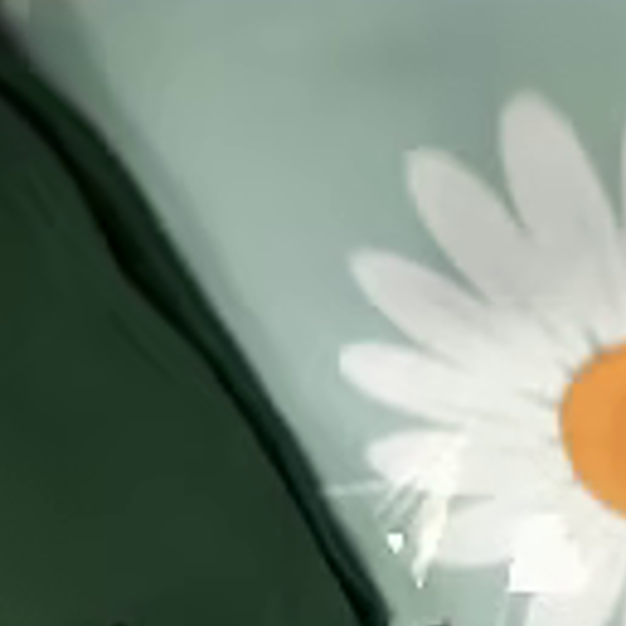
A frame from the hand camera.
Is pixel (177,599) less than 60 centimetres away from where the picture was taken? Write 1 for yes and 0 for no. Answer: 1
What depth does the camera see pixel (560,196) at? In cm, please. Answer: Roughly 17.3 centimetres
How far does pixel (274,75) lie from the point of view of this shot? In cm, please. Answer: Roughly 19.2 centimetres
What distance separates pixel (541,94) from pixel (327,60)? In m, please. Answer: Roughly 0.036 metres
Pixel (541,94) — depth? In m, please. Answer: Roughly 0.169 metres
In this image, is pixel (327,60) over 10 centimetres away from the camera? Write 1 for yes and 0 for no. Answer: 1
